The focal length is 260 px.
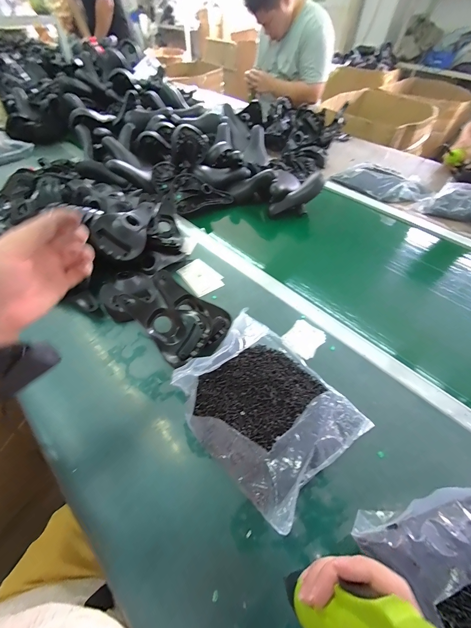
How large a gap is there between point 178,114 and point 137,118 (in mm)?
155

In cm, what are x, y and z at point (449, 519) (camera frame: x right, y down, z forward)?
(27.9, 26.8, 33.4)

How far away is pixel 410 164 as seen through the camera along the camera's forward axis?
1033mm

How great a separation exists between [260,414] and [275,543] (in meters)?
0.156

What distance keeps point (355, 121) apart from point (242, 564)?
1562 millimetres

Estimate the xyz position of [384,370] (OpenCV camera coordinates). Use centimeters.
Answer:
(27.5, 10.4, 47.2)

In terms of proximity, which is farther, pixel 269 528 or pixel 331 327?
pixel 331 327

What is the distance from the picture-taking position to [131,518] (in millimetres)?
355

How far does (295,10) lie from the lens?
1.187 meters

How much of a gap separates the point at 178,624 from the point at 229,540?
9.2 cm

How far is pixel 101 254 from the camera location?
0.545 metres

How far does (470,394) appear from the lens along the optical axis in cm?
85.6

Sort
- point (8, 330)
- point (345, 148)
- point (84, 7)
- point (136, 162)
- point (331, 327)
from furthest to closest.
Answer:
point (84, 7) → point (345, 148) → point (136, 162) → point (331, 327) → point (8, 330)

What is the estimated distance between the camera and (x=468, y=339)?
0.952 m

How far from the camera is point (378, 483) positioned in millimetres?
366

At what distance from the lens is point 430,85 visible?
6.221 feet

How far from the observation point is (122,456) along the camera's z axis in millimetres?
392

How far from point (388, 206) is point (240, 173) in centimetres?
49.5

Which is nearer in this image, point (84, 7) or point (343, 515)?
point (343, 515)

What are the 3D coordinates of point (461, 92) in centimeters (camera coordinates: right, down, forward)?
(159.3, -156.2, 181.2)

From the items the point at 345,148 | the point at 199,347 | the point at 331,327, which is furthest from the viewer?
the point at 345,148

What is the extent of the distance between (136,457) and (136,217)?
50.1 centimetres

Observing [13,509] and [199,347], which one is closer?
[199,347]
